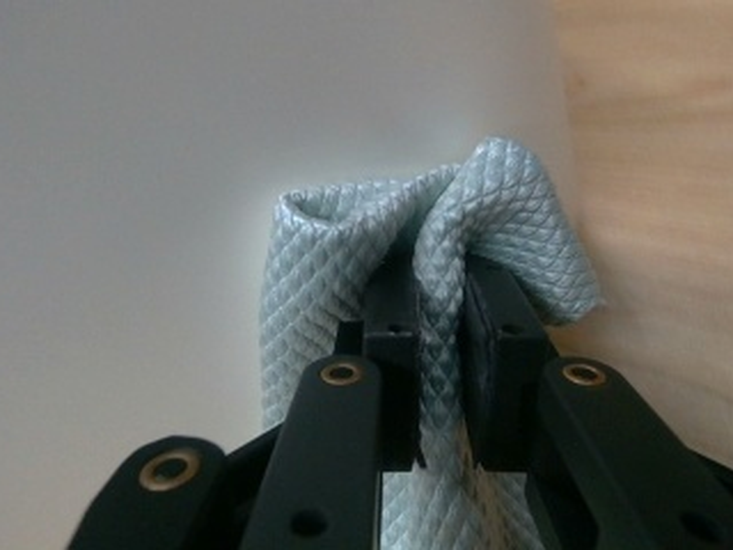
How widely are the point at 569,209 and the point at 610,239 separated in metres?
0.019

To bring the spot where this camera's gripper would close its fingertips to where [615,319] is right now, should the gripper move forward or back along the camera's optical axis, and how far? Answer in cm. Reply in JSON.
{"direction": "forward", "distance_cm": 3.3}

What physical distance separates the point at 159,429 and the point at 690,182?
0.686 feet

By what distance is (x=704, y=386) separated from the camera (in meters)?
0.126

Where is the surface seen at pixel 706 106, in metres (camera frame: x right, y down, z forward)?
(0.118, -0.059, 0.168)

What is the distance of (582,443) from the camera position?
0.194 feet

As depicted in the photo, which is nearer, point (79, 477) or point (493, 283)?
point (493, 283)

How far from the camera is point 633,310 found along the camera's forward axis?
144 mm

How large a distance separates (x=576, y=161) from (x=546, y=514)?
14.5 cm

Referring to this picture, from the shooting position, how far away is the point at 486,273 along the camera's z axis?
0.306 ft

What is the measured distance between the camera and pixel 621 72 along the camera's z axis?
0.193 metres

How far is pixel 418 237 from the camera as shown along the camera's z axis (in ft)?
0.318

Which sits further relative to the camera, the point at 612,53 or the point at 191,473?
the point at 612,53

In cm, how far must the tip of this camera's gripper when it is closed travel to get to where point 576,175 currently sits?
10.1

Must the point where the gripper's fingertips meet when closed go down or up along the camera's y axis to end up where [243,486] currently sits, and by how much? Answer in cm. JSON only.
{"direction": "down", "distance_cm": 2.2}

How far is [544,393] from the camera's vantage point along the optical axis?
72 mm

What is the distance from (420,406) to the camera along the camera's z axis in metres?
0.083

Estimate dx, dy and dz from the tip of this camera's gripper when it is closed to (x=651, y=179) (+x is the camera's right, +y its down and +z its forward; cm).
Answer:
(8.3, -3.8, 5.1)

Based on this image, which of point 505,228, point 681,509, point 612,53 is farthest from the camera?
point 612,53

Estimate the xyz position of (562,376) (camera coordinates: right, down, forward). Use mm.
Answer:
(28, 15, 71)

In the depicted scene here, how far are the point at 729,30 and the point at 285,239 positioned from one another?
0.193 m

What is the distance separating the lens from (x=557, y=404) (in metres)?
0.067

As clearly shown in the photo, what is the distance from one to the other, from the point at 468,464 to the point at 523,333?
28 mm

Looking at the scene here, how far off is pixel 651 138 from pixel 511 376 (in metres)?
0.139

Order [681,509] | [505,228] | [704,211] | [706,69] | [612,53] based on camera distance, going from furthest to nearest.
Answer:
[612,53]
[706,69]
[704,211]
[505,228]
[681,509]

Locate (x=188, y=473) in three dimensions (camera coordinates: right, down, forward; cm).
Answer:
(-2.1, 2.3, 5.9)

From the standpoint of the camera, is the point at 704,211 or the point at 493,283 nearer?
the point at 493,283
